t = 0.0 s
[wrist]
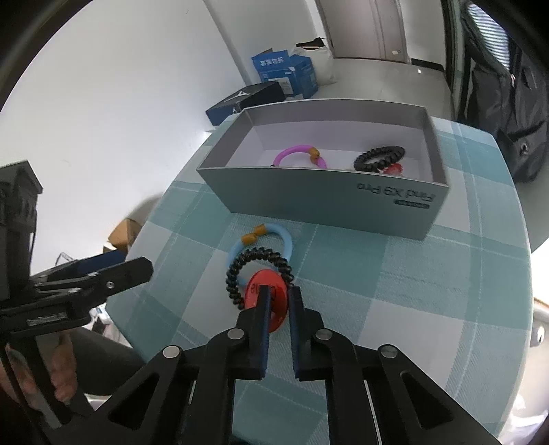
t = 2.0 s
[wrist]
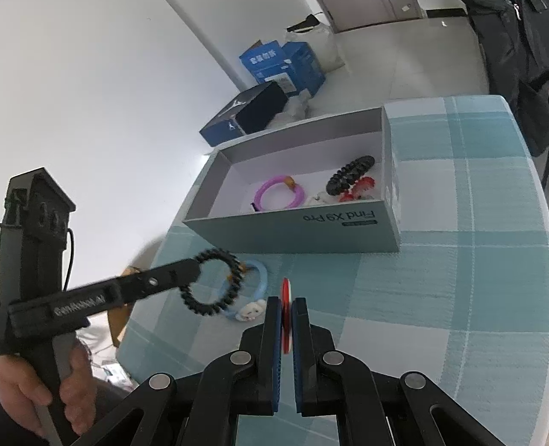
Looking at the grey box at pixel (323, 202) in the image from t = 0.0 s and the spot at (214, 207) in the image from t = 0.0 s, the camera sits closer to the grey box at pixel (323, 202) in the image from t = 0.0 s.
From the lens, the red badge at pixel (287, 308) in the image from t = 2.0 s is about 4.5 in away.
